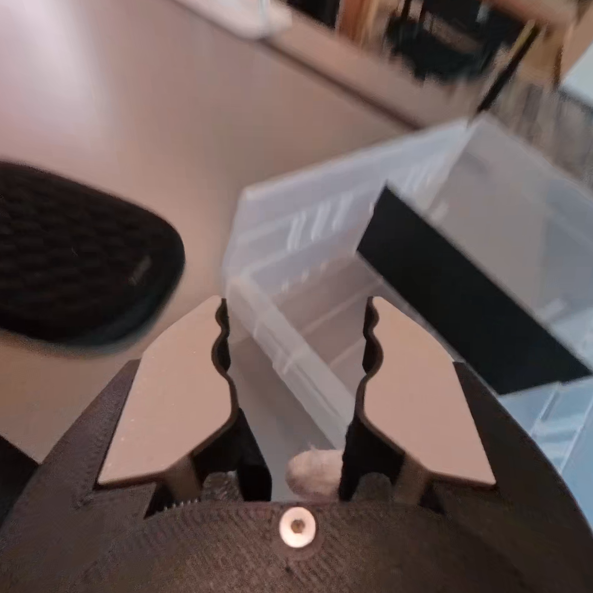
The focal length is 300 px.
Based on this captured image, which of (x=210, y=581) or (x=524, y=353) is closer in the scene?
(x=210, y=581)

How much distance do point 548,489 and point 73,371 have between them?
23.2cm

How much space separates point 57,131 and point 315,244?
0.275m

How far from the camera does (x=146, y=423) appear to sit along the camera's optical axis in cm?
6.9

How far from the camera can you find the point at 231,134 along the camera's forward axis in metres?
0.369

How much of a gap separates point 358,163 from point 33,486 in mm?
217

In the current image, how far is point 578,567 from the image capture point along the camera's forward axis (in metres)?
0.045

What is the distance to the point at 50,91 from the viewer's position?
0.331 meters

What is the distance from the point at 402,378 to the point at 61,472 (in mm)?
82

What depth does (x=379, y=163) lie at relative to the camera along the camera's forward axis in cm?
22.6

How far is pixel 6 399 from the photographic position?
0.567 ft

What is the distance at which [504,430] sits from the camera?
0.068 m

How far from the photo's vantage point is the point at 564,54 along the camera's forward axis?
3652mm

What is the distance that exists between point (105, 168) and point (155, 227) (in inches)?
4.07

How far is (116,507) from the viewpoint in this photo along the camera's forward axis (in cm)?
5.3

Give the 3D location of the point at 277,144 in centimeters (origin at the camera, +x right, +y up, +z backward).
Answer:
(-2.2, 18.3, -38.2)

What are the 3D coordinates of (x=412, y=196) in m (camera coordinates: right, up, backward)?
(0.118, 0.099, -0.314)

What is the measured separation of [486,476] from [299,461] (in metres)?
0.113

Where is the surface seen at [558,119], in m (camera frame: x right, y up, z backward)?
(2.511, 1.680, -3.009)
